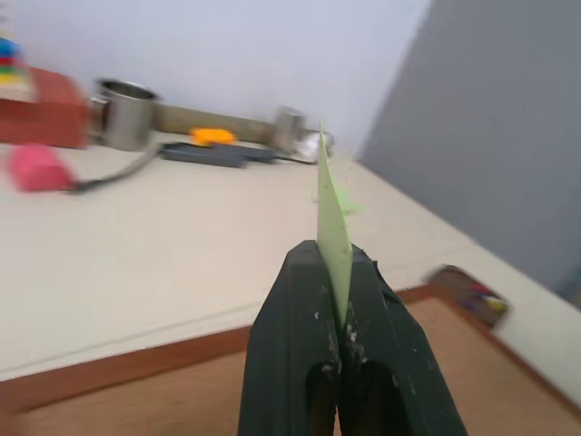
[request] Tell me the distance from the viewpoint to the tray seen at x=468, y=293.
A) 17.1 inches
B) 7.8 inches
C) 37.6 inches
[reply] A
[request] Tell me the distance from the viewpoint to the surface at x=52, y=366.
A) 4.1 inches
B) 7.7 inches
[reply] B
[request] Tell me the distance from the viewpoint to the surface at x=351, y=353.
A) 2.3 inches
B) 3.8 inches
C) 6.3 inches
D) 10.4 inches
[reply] A
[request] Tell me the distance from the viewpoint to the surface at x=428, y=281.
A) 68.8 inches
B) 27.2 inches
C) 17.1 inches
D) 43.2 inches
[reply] C
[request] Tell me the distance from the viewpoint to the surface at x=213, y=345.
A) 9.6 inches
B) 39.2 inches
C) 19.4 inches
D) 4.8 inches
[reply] A
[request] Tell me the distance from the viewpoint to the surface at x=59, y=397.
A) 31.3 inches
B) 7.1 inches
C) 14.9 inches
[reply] B
